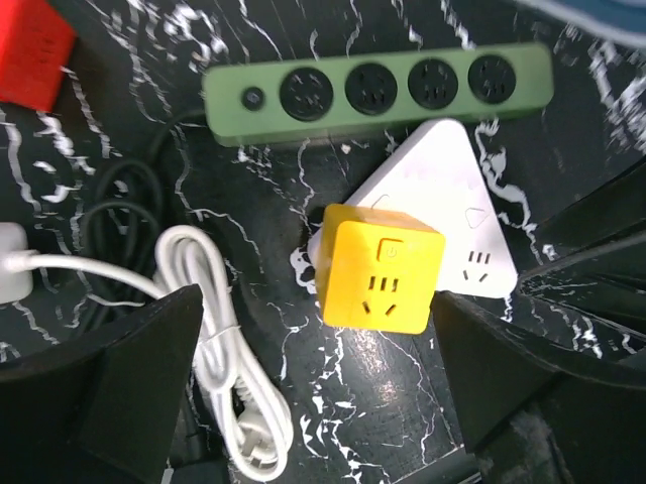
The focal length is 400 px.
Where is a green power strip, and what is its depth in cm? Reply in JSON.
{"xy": [293, 100], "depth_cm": 25.9}
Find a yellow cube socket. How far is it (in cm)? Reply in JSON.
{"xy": [380, 256], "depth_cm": 20.5}
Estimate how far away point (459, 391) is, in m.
0.121
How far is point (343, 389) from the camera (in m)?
0.302
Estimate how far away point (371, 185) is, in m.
0.264
